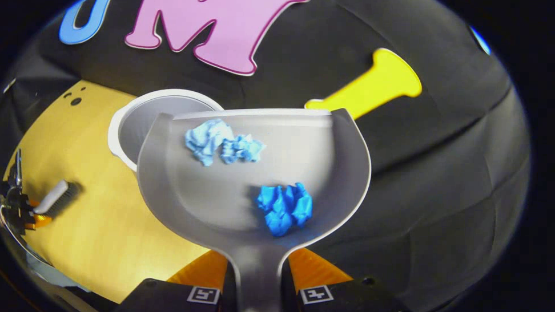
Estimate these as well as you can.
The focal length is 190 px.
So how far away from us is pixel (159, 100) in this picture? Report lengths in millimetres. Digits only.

309

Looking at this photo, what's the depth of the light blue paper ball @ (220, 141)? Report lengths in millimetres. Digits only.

173

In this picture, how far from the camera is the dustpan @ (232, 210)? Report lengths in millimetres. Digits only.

154

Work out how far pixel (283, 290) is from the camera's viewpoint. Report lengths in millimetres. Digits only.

72

